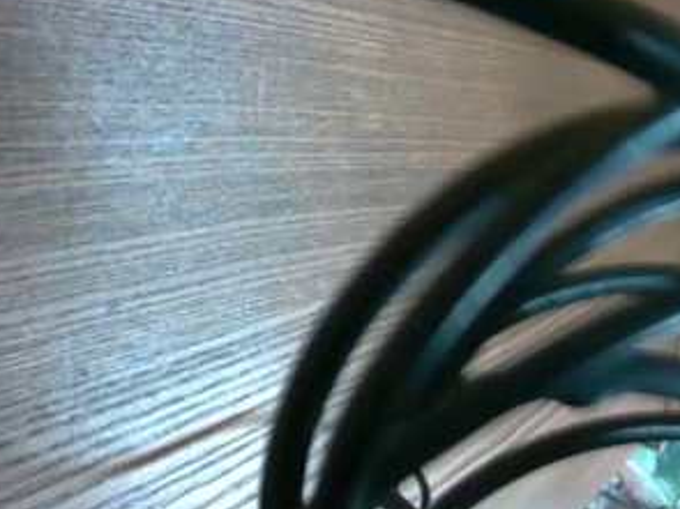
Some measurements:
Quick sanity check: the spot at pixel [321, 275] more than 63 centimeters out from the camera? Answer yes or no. No
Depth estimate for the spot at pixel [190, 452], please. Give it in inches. 9.0 inches
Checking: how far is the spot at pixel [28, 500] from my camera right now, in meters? 0.189 meters
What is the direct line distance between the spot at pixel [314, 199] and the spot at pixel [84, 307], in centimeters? 8.6 centimeters
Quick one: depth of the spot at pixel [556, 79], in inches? 14.4 inches
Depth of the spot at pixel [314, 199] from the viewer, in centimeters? 24.8 centimeters
